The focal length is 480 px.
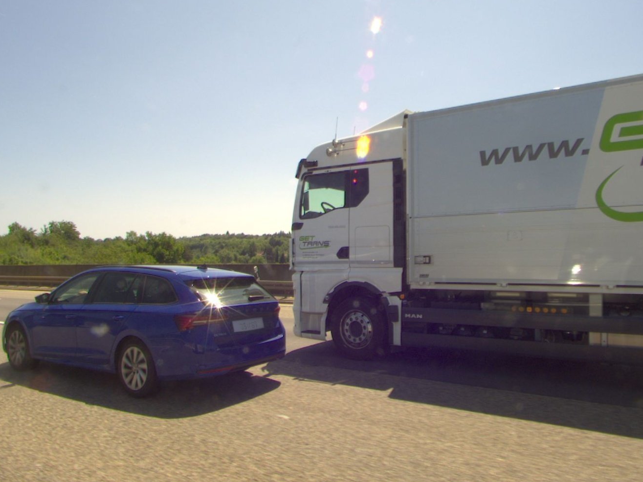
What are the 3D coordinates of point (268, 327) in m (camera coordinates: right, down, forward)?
(-0.61, 0.96, 5.50)

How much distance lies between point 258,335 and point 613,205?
443cm

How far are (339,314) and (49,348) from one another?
4.34 meters

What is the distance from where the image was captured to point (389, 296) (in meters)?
7.78

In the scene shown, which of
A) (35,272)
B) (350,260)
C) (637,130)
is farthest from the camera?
(35,272)

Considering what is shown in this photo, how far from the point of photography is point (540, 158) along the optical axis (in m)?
6.11

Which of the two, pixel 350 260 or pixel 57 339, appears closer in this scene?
pixel 57 339

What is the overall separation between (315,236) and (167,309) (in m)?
3.26

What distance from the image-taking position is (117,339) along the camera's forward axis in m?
5.62

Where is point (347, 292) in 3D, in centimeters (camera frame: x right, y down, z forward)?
(45, 83, 796)

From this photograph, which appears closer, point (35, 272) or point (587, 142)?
point (587, 142)

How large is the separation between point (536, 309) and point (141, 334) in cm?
482

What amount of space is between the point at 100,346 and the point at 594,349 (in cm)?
701

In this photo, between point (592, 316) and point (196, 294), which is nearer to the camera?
point (196, 294)

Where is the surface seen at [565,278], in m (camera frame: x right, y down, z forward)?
(3.19, 0.48, 6.14)

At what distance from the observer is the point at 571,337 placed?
7288mm

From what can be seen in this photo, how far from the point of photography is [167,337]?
5.14 metres

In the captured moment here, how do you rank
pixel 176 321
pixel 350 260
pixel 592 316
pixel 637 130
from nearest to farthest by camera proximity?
1. pixel 176 321
2. pixel 637 130
3. pixel 592 316
4. pixel 350 260

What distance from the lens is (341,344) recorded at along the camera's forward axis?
898 centimetres

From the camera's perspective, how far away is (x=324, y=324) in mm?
8116

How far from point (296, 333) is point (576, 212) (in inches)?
151

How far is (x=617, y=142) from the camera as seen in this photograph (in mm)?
5630

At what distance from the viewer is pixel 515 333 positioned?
7.24 metres
